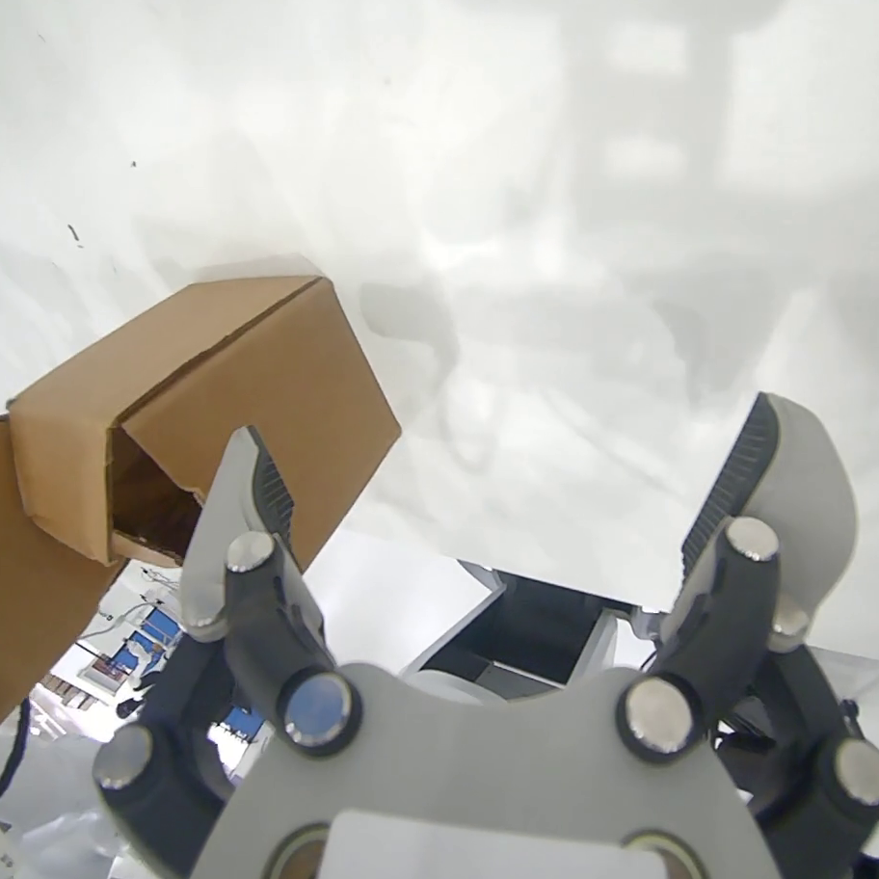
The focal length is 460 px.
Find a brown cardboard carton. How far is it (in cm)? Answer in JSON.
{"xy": [213, 368], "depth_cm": 12.6}
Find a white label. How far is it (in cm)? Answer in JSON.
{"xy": [388, 870], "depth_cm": 4.3}
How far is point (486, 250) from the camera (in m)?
0.129
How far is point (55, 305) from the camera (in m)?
0.248
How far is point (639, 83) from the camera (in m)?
0.092
